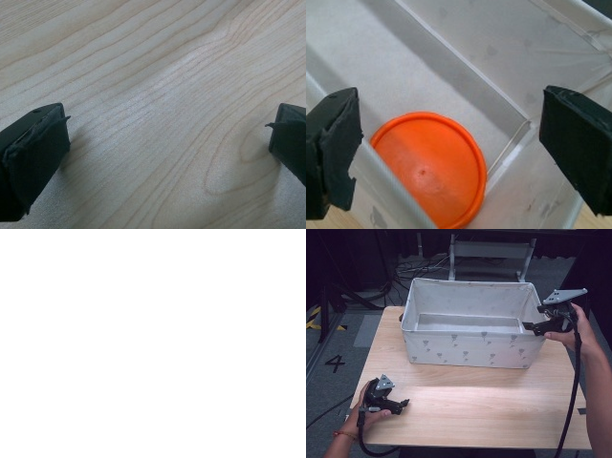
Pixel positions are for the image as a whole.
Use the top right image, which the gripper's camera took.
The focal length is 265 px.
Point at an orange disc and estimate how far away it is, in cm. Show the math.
Location: (430, 166)
Endpoints: (401, 116), (478, 210)
Apparent span = √((478 − 401)² + (210 − 116)²) = 122 px
Actual span ≈ 14.6 cm
Depth = focal length × actual span / apparent span = 265 × 14.6 / 122 = 31.7 cm
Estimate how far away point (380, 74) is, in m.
0.394
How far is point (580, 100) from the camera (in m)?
0.085
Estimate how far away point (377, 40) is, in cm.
42.6
